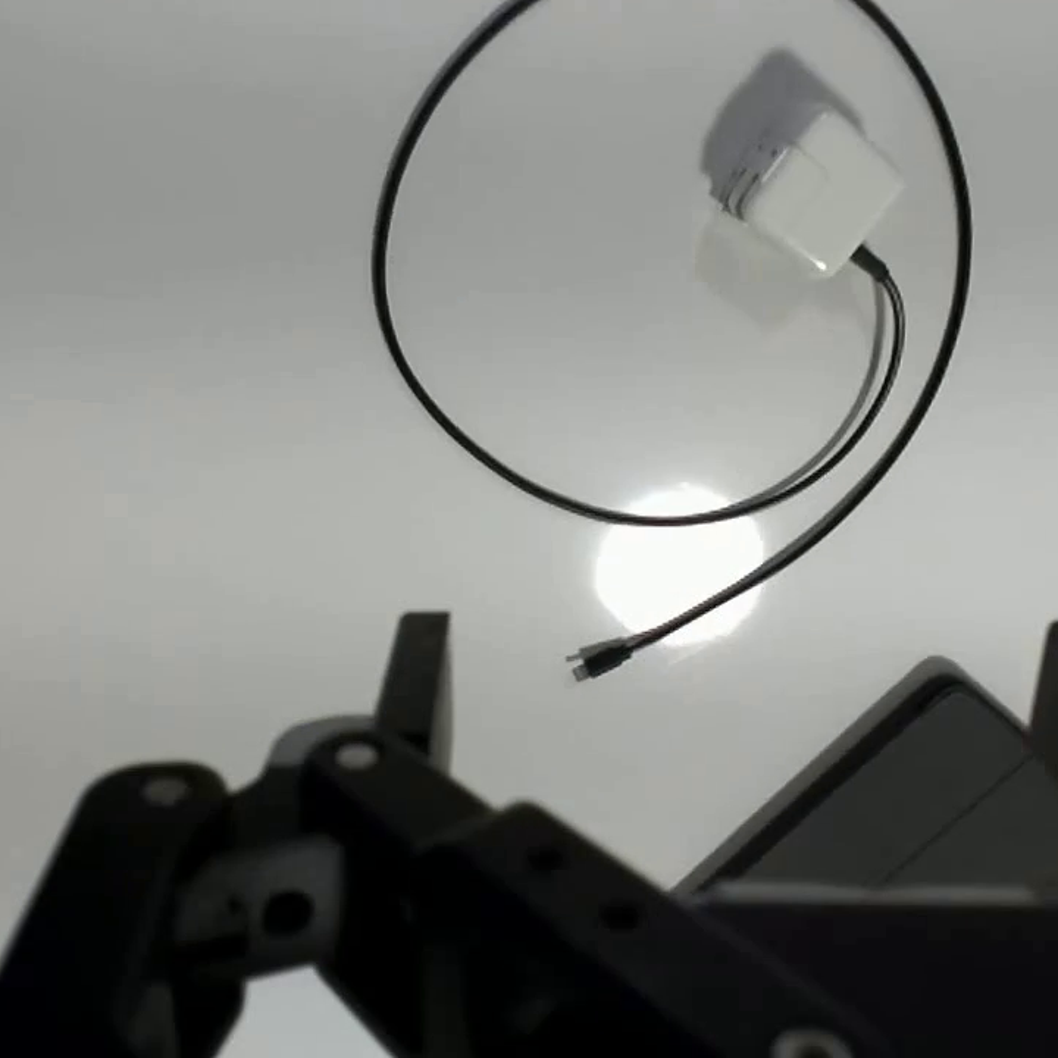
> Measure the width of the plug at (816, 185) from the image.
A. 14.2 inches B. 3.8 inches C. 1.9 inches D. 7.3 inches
C.
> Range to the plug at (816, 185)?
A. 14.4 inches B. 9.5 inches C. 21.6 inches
A.
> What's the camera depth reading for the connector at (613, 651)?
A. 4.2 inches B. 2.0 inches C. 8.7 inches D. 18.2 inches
D.
